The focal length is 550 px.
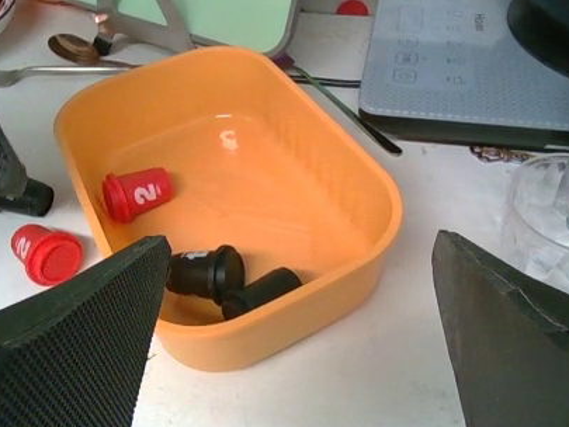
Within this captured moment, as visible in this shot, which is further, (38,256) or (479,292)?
(38,256)

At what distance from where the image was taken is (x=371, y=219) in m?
0.34

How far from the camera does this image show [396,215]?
0.984 ft

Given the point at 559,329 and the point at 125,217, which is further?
the point at 125,217

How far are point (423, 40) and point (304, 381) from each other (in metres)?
0.29

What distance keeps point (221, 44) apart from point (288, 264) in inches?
8.25

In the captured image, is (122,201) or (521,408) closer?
(521,408)

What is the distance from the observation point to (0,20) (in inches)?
21.85

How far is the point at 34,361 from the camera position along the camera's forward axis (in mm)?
82

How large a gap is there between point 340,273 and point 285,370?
7.3cm

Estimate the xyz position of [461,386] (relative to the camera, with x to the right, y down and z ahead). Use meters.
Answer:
(0.041, 0.040, 0.127)

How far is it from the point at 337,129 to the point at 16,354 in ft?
0.97

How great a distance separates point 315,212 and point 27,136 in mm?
266

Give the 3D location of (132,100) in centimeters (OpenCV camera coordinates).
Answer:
(-11.7, -8.8, 42.6)

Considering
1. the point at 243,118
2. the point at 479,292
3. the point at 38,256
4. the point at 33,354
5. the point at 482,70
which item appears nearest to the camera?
the point at 33,354

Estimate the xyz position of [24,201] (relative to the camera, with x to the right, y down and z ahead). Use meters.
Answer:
(-0.184, -0.009, 0.394)

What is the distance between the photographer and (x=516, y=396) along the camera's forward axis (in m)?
0.09

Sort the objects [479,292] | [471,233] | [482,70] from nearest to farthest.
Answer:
[479,292], [471,233], [482,70]

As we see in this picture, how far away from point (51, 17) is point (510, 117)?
0.50 meters

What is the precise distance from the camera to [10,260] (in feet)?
1.26

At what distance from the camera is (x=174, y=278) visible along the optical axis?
33.7cm

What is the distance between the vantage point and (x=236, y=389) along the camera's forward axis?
309mm

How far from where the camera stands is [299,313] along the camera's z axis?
11.28 inches
